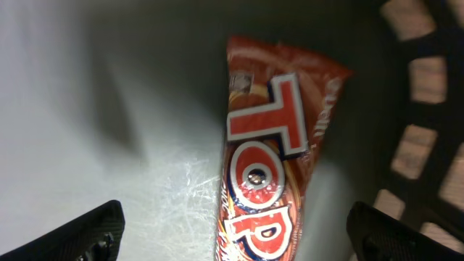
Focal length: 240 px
Euclidean distance, fingertips → the packet near x=286, y=80 (millimeters)?
=> around 59 millimetres
